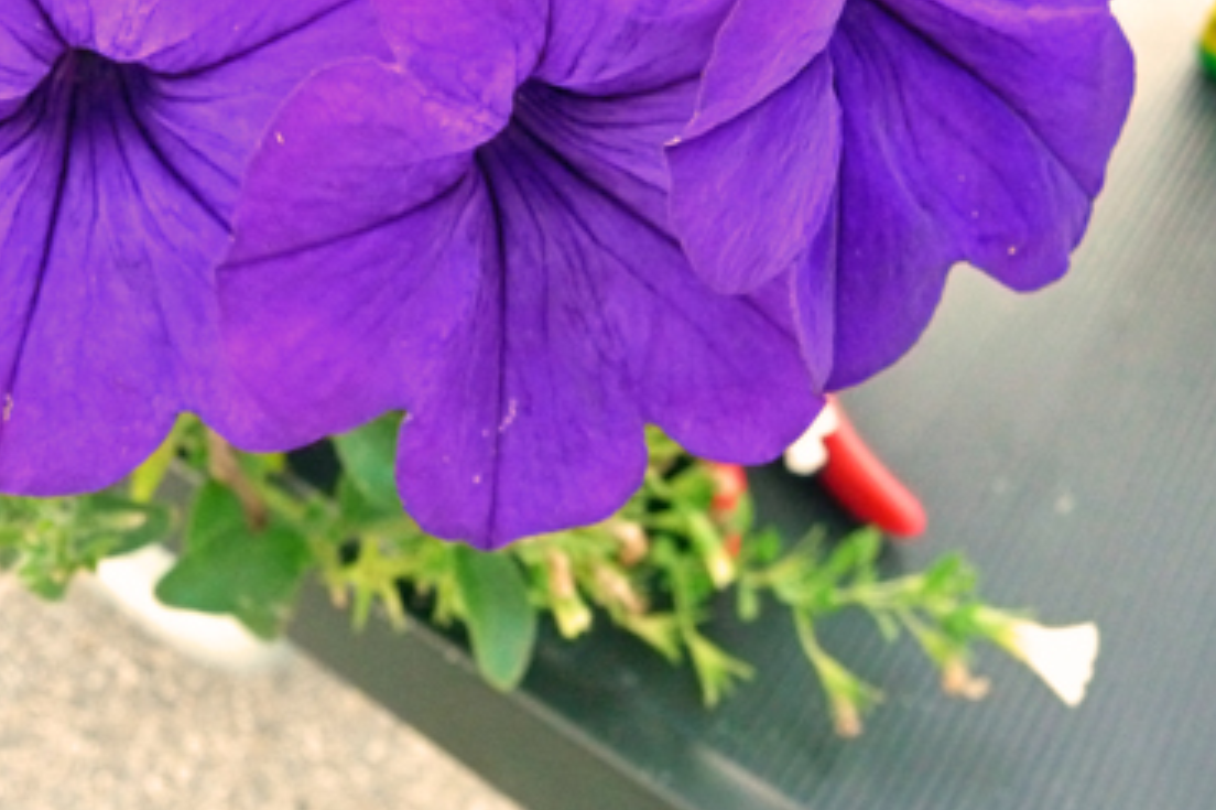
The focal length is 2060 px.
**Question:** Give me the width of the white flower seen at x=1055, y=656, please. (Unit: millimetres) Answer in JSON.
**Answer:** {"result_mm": 9}

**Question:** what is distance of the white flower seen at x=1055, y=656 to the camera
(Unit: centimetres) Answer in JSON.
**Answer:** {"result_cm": 27.5}

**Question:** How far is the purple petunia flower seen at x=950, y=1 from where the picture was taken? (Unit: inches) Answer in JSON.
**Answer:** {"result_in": 7.2}

